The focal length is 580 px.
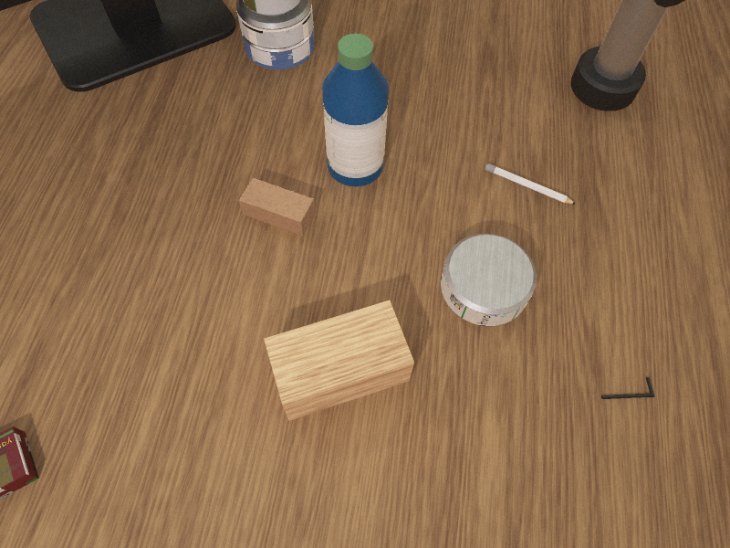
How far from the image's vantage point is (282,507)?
1.526ft

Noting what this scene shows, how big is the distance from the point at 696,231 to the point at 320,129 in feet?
1.356

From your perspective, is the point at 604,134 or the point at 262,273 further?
the point at 604,134

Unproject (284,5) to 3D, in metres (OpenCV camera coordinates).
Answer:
(-0.087, -0.290, 0.624)

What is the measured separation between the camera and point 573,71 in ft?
2.297

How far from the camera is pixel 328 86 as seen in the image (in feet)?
1.707

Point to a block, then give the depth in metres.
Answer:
(338, 359), 0.471 metres

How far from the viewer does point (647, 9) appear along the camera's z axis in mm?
567

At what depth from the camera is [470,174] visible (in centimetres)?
62.5

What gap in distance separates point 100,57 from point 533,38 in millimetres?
528

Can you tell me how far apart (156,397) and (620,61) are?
0.581 meters

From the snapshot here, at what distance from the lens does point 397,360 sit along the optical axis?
18.57 inches

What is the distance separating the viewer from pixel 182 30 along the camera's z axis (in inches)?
27.93

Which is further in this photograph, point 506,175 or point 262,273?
point 506,175

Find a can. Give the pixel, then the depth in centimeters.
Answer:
[276,26], 63.1 centimeters

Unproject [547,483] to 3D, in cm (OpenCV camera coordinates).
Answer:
(15.1, 17.3, 47.7)

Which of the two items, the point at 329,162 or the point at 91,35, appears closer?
the point at 329,162

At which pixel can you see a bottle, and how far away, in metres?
(355,113), 0.519 metres

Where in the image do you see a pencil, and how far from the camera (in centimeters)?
(528, 184), 61.1 centimeters

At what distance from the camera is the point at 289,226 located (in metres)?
0.579

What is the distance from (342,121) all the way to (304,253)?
0.440 ft
